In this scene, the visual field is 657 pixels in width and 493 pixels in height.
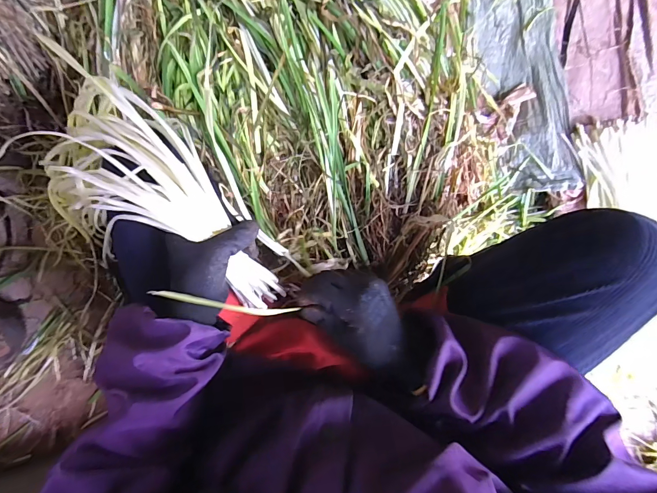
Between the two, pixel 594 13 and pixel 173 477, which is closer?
pixel 173 477

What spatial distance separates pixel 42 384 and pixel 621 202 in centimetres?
114.6

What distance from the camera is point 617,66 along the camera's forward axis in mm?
745

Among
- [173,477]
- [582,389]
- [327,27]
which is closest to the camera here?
[173,477]

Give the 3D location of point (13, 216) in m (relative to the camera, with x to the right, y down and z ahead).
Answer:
(-0.570, -0.055, 0.618)

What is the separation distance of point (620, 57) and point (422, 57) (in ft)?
1.856

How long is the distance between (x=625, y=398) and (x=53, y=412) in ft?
3.765

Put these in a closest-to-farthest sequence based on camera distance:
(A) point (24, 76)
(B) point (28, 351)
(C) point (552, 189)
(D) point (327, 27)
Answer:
(D) point (327, 27) < (A) point (24, 76) < (B) point (28, 351) < (C) point (552, 189)

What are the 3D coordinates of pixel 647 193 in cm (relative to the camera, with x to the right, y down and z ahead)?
(61.1, -10.2, 71.1)

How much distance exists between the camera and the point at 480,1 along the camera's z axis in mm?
688

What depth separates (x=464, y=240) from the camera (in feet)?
2.312

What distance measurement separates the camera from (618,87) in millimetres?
747

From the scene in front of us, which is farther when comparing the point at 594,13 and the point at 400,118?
the point at 594,13

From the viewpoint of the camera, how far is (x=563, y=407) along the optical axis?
0.323 meters

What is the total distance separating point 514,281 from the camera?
0.390 metres

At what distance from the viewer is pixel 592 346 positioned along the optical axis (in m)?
0.343

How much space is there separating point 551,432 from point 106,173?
46.6 cm

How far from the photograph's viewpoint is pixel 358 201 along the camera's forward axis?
488 mm

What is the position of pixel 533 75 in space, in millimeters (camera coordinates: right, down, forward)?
(401, -335, 714)

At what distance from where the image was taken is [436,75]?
1.542 feet

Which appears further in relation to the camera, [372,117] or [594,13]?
[594,13]

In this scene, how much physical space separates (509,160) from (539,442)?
22.24 inches

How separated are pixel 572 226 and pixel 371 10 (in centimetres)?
34.6
